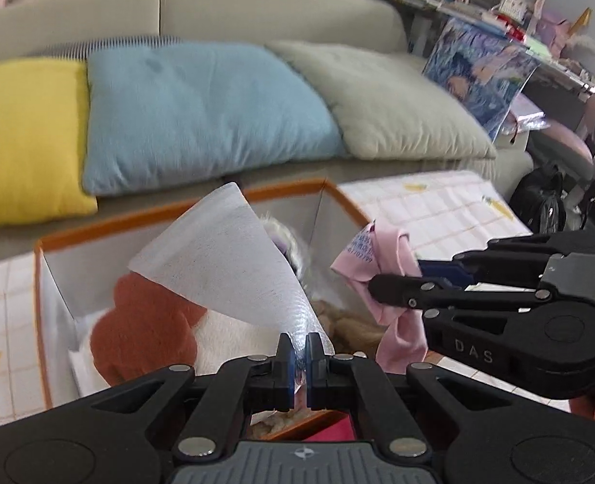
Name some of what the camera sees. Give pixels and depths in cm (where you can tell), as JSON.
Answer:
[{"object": "blue pillow", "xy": [201, 108], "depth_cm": 48.8}, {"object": "orange-rimmed white storage box", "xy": [150, 219], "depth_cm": 29.5}, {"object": "pink cloth", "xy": [392, 250], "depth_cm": 20.2}, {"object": "grey-green pillow", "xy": [389, 99], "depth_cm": 63.0}, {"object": "thin white sheet", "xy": [230, 262]}]

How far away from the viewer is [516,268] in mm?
169

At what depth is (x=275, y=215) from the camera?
1.214ft

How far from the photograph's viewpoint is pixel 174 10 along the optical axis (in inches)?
34.04

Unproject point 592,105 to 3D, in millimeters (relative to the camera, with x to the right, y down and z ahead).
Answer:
(1341, -646, 1138)

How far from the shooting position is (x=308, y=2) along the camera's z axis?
1.05m

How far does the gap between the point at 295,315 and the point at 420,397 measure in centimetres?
7.2

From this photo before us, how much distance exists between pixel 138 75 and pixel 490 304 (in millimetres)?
588

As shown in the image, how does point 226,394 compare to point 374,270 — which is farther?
point 374,270

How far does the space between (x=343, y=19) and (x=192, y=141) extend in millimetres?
1002

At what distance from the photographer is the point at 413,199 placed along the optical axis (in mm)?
579

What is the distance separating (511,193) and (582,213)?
2.857ft

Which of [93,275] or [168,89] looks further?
[168,89]

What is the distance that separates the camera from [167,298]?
0.800ft

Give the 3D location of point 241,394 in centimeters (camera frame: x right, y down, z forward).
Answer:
(-1.3, 3.6, 7.9)

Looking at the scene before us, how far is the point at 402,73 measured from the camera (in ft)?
2.54

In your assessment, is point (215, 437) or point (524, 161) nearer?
point (215, 437)

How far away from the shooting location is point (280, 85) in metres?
0.58
